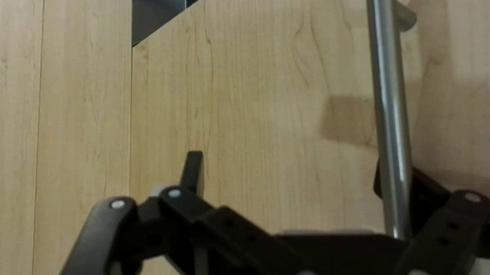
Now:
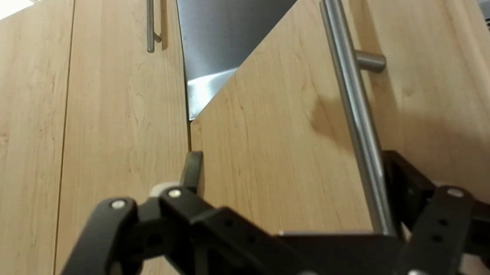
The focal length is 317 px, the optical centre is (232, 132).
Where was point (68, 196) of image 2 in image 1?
[43, 123]
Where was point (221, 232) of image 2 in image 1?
on the gripper
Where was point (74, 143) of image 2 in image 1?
[47, 70]
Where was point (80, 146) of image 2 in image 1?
[51, 73]
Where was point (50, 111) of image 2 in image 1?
[32, 36]
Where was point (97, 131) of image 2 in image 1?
[63, 57]
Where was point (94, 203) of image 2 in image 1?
[60, 132]
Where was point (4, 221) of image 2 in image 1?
[6, 143]
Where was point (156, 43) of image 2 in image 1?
out of view
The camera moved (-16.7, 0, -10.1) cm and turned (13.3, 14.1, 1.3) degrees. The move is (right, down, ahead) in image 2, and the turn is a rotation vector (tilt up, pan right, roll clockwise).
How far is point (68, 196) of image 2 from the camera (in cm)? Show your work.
Match in image 1: (43, 123)
Lens distortion: small
Without the rotation = (43, 123) rotated by (-13.3, -14.1, -1.3) degrees = (-91, 211)
Disparity in x = -91 - 68 = -159 px
Pixels from centre = -91 - 232 = -323 px
Depth = (focal length * move right - pixels from centre * move ahead) / disparity = (317 * (-16.7) - (-323) * (-10.1)) / (-159) = (-5293.9 - 3262.3) / (-159) = -8556.2 / (-159) = 53.8 cm
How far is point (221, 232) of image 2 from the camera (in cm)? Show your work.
Match in image 1: it moves with the camera, so can't triangulate
Depth by eye ≈ 8.7 cm
